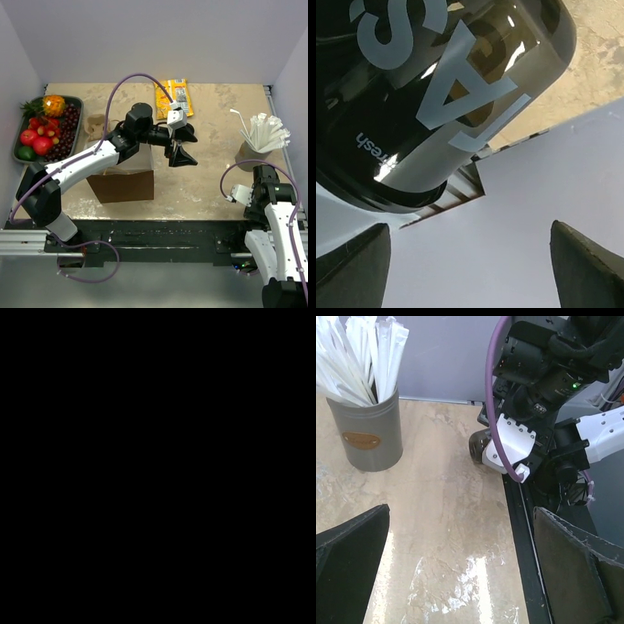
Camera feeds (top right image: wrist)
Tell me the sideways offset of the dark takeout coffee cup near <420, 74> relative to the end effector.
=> 15 mm left
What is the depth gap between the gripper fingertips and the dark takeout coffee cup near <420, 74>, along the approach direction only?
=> about 14 mm
